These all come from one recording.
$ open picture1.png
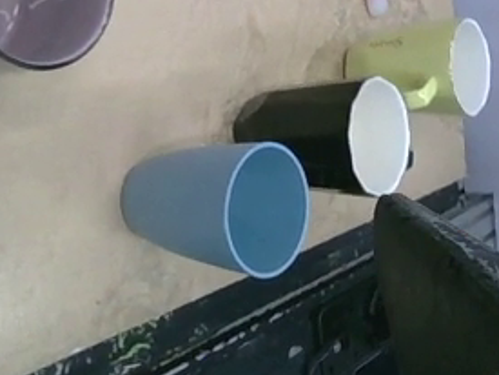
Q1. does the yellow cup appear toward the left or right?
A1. Right.

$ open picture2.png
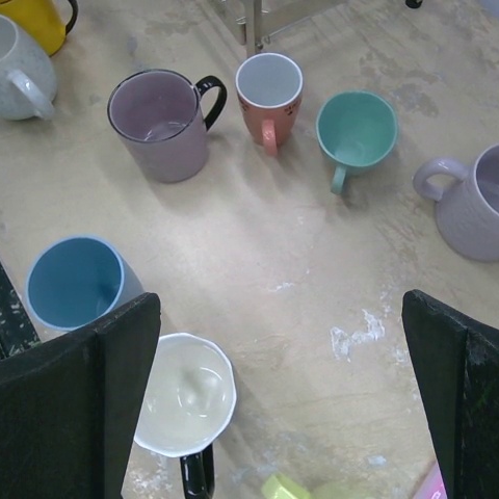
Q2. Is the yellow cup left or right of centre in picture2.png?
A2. Left.

